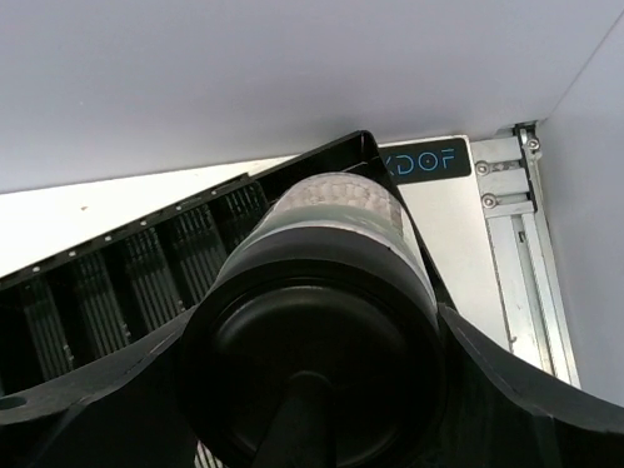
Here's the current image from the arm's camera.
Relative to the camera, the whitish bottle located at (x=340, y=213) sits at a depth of 0.15 meters.
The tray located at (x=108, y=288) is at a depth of 0.37 meters.
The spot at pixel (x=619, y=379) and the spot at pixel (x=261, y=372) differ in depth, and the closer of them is the spot at pixel (x=261, y=372).
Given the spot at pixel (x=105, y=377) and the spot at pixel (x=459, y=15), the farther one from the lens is the spot at pixel (x=459, y=15).
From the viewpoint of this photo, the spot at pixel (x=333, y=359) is 0.11 meters away.
